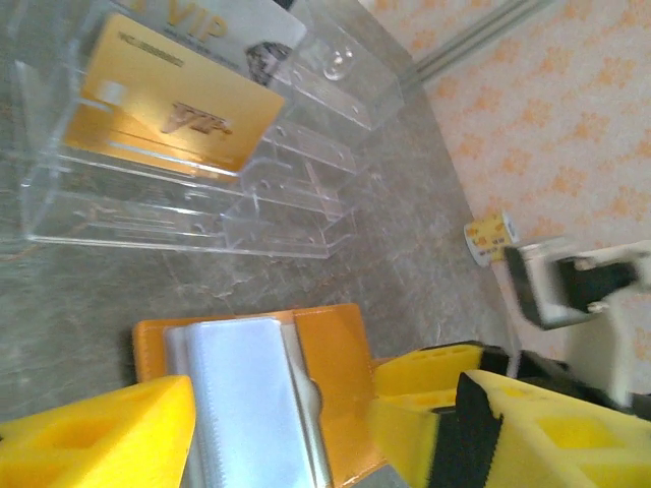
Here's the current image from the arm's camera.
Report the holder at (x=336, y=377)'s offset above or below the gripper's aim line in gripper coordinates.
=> 0.111 m down
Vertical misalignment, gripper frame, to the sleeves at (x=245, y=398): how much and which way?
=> 0.074 m down
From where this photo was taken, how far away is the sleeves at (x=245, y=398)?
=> 0.187 m
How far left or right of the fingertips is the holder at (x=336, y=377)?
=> 0.007 m right
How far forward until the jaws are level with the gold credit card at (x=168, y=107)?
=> 0.105 m
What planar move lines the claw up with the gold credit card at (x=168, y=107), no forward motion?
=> 0.066 m left, 0.051 m up
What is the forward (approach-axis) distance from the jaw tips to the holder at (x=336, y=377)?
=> 0.119 m
